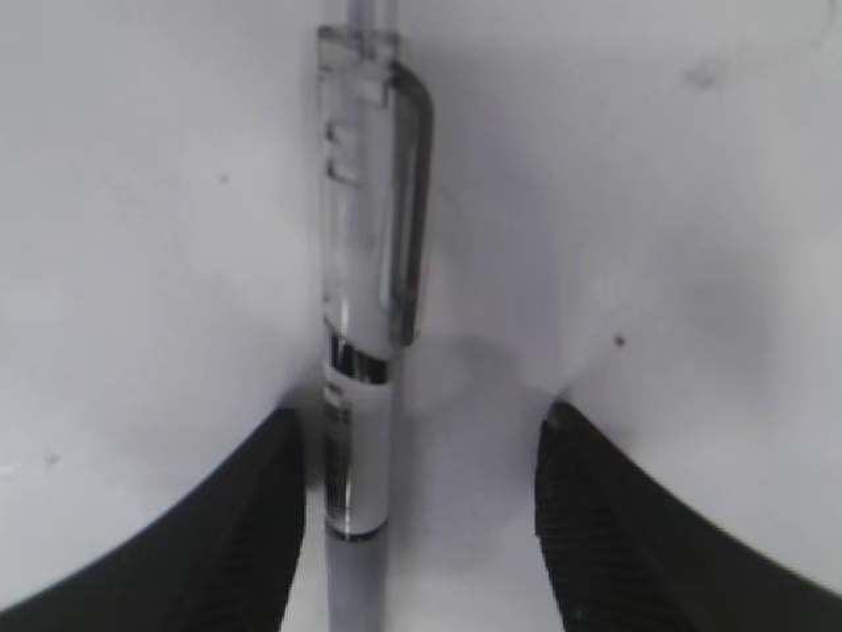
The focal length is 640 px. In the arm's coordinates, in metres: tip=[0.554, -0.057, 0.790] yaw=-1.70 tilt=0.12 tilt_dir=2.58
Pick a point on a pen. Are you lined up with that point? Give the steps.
Pen: at (362, 331)
Going straight down, the gripper lands at: (417, 426)
Error right in the picture: about -0.008 m
Error up in the picture: about 0.028 m
Picture right, in the arm's axes = (cos(yaw), sin(yaw)) = (cos(-1.70), sin(-1.70)) = (-0.129, -0.992)
Picture up, in the arm's axes = (-sin(yaw), cos(yaw)) = (0.992, -0.129)
Move = error right * picture right + error up * picture up = -0.008 * (-0.129, -0.992) + 0.028 * (0.992, -0.129) = (0.029, 0.004) m
New position = tip + move = (0.554, -0.057) + (0.029, 0.004) = (0.583, -0.053) m
Length of the move = sqrt(0.029^2 + 0.004^2) = 0.029 m
Lined up (within 0.02 m)? 0.029 >= 0.02, so no
